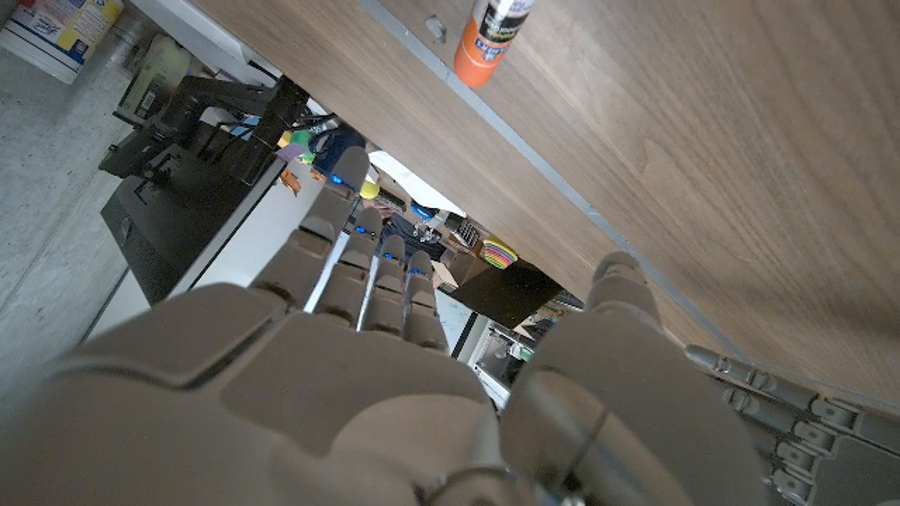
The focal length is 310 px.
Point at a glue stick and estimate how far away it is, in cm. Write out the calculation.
Location: (492, 31)
Endpoints: (468, 23), (507, 47)
Size in pixels = √((507 - 468)² + (47 - 23)²) = 46 px
True size ≈ 2.4 cm
Depth = focal length · true size / size in pixels = 310 · 2.4 / 46 = 16.2 cm
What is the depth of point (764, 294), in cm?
29.2
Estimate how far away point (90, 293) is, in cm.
150.1
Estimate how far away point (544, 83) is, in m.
0.206
